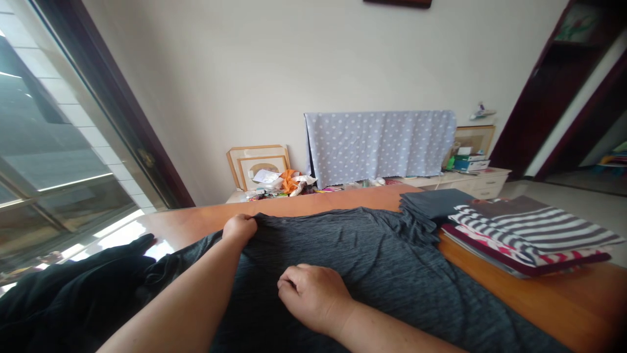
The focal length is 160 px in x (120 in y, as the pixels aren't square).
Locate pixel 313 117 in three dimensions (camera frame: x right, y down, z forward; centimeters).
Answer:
(-0.7, -56.4, 103.8)

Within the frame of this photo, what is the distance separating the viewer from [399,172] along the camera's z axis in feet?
4.822

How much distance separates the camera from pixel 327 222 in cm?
48.3

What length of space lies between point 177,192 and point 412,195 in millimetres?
1466

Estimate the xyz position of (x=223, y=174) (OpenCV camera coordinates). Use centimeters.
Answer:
(-79.6, -7.9, 135.7)

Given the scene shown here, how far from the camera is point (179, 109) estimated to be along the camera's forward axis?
43.00 inches

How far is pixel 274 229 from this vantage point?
0.460 metres

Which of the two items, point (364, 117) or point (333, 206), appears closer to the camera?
point (333, 206)

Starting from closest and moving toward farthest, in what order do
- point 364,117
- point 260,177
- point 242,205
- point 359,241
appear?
point 359,241, point 242,205, point 364,117, point 260,177

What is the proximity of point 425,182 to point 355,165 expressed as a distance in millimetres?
705

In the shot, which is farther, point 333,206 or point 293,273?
point 333,206

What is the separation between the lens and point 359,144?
1242 millimetres

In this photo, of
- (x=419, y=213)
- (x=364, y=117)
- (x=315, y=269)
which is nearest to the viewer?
(x=315, y=269)

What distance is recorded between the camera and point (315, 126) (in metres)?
1.062

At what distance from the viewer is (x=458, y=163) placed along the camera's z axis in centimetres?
178.6

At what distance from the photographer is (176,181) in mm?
1120

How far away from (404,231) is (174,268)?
56.5cm

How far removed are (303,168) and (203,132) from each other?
839 millimetres

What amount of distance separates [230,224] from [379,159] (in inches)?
51.36

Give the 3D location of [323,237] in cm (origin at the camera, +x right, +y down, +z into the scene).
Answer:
(2.3, 20.3, 42.6)

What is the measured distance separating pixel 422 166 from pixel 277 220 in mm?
1577

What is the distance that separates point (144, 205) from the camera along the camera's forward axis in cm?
117.0

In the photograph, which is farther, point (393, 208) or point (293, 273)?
point (393, 208)
